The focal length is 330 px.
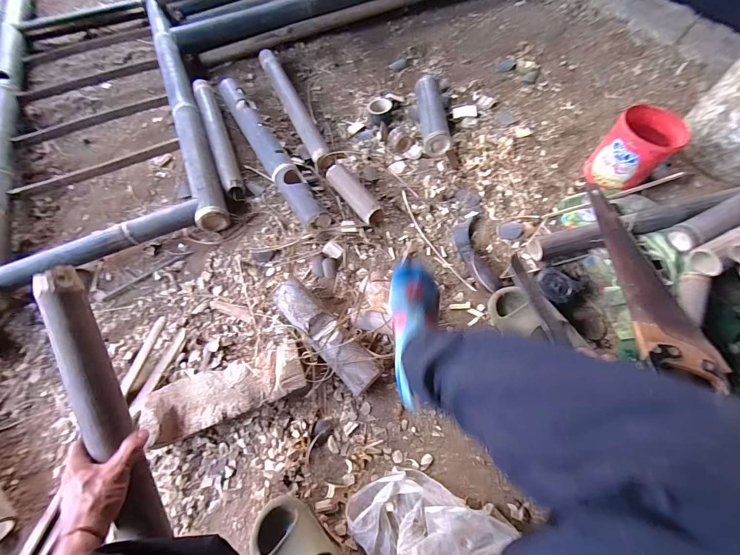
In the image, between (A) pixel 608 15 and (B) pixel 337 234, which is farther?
(A) pixel 608 15

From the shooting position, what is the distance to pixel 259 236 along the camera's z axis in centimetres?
83.6

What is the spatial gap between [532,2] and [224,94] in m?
1.151

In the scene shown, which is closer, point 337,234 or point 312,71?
point 337,234

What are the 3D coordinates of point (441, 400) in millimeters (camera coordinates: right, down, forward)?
(96, 165, 449)

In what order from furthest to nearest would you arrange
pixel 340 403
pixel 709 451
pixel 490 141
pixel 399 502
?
pixel 490 141, pixel 340 403, pixel 399 502, pixel 709 451

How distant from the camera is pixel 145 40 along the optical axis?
1271 millimetres

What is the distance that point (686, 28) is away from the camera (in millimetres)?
1030

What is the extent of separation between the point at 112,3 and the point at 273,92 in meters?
0.990

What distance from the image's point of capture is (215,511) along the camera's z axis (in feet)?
1.902

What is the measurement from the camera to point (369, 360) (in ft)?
2.056

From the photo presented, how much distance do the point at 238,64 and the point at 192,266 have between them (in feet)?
2.719

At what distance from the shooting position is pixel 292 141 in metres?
1.001

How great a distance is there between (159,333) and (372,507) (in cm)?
55.5

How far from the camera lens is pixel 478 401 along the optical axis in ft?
1.193

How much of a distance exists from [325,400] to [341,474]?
131 mm

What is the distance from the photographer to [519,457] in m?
0.297

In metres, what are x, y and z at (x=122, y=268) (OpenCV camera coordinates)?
(-0.604, -0.022, 0.817)

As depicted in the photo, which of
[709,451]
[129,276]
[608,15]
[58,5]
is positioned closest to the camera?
[709,451]

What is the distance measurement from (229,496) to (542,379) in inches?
22.65

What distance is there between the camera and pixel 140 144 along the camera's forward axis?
3.384 ft

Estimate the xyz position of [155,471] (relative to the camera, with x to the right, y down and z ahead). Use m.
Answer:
(-0.387, 0.350, 0.603)

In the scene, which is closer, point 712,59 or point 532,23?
point 712,59
